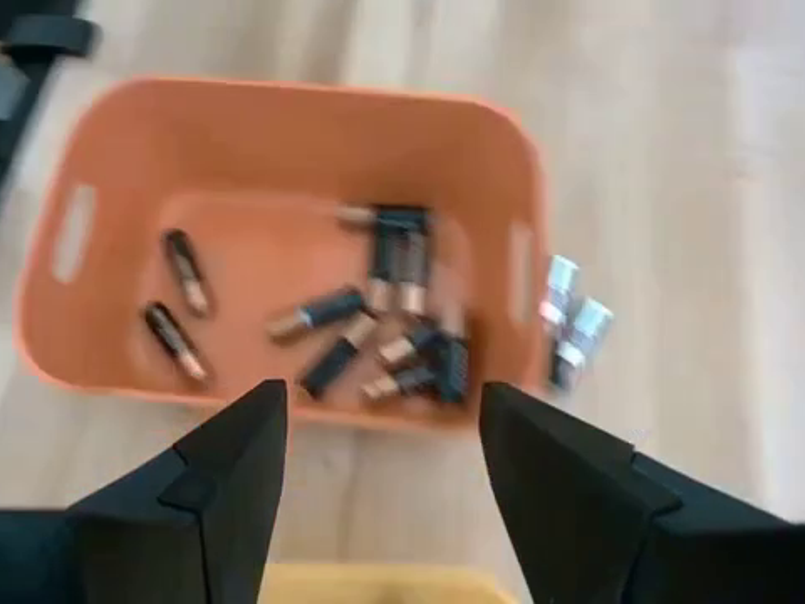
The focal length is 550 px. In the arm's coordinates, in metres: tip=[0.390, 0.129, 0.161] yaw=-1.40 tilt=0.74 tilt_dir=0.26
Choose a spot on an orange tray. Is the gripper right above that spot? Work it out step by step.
Orange tray: pixel (118, 168)
Spot straight below the gripper: (390, 468)
Offset right in the image ≈ -0.125 m
Offset up in the image ≈ 0.133 m
Image right, in the arm's axes = (cos(yaw), sin(yaw)) = (cos(-1.40), sin(-1.40)) = (0.170, -0.985)
Image up, in the arm's axes = (-sin(yaw), cos(yaw)) = (0.985, 0.170)
Move = offset right · image right + offset up · image up = -0.125 · (0.170, -0.985) + 0.133 · (0.985, 0.170) = (0.110, 0.146) m
New position = tip + move = (0.390, 0.129) + (0.110, 0.146) = (0.500, 0.275) m
Distance to move = √(0.110² + 0.146²) = 0.183 m
Lined up (within 0.02 m)? 0.183 ≥ 0.02, so no
